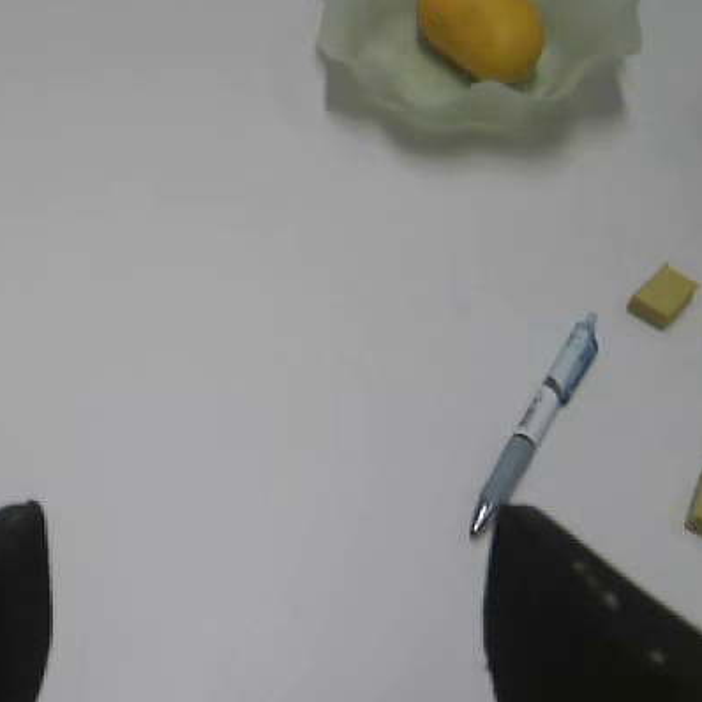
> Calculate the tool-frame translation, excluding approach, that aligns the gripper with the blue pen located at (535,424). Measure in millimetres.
133 mm to the right, 114 mm down.
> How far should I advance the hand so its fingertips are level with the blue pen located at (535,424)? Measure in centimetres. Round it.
27 cm.
